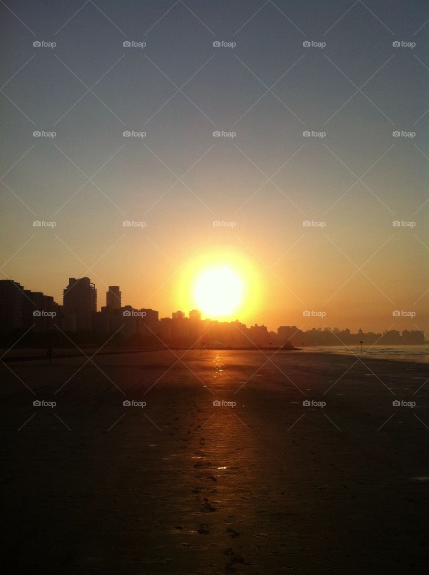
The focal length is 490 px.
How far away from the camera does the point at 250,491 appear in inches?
280

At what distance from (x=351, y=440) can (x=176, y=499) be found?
18.3 ft

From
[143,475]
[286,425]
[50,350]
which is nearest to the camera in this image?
[143,475]

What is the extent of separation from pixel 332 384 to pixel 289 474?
725 inches

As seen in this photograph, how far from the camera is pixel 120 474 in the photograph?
790 cm

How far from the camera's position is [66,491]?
6992 mm

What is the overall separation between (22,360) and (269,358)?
108ft

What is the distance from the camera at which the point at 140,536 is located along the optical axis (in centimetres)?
538

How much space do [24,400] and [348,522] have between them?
46.4 feet

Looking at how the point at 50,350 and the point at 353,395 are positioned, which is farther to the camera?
the point at 50,350

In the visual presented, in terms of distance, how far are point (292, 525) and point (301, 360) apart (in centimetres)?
5388

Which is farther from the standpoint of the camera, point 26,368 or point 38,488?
point 26,368

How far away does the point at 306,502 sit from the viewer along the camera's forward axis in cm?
661

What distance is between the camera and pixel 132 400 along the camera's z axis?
17438 mm

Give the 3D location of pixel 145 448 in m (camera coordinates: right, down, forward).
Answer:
(-1.38, 3.24, 9.80)

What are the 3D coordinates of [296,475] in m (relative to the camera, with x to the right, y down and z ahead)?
(1.34, 3.07, 7.97)

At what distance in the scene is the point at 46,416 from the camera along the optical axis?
13.6m

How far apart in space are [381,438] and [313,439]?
1.59m

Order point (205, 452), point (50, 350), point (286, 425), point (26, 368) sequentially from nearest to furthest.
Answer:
1. point (205, 452)
2. point (286, 425)
3. point (26, 368)
4. point (50, 350)

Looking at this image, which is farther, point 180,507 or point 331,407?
point 331,407

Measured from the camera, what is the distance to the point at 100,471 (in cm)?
807

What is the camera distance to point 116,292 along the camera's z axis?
7619 centimetres

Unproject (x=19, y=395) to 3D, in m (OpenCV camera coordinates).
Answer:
(-7.44, 4.12, 18.58)
